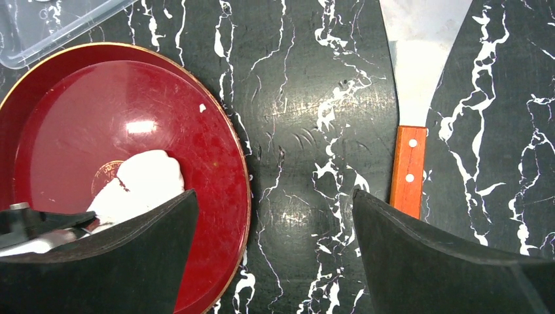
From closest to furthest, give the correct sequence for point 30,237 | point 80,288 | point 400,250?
1. point 80,288
2. point 400,250
3. point 30,237

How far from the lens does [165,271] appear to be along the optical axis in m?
0.11

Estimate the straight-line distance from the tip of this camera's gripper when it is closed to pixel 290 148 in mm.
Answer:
128

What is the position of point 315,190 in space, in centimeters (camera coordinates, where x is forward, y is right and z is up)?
(27.1, 3.5, -2.9)

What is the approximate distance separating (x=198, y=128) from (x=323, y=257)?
0.579 feet

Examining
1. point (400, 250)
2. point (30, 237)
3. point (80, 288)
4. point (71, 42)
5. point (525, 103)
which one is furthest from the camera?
point (71, 42)

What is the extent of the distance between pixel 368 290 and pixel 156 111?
275mm

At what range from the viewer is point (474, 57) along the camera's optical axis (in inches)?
9.48

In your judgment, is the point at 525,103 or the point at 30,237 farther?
the point at 525,103

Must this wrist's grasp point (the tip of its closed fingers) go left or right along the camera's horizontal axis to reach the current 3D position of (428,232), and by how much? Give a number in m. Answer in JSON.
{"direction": "right", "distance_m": 0.056}

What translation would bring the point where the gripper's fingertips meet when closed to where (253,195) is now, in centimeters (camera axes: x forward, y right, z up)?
(13.3, -1.6, -1.7)

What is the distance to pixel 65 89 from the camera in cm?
30.7

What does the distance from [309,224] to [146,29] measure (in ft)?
0.84

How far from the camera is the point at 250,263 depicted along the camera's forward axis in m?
0.29

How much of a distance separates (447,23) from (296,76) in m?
0.14

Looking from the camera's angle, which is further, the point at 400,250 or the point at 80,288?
the point at 400,250

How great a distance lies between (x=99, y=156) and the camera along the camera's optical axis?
0.30 metres

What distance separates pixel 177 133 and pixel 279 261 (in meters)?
0.17

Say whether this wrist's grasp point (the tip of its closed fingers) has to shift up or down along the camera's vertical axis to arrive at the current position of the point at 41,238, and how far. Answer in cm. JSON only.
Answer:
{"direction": "down", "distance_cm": 1.8}

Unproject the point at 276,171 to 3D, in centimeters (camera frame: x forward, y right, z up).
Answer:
(27.7, -0.1, -1.1)

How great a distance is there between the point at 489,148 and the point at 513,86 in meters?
0.06

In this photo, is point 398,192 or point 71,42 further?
point 71,42

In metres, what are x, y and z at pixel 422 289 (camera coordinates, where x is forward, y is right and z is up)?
(0.077, 0.040, -0.036)

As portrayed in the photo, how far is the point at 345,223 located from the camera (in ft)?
0.88

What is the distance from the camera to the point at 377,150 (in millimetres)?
259

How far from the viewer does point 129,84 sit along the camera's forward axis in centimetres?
29.4

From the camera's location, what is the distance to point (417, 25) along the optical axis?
9.69 inches
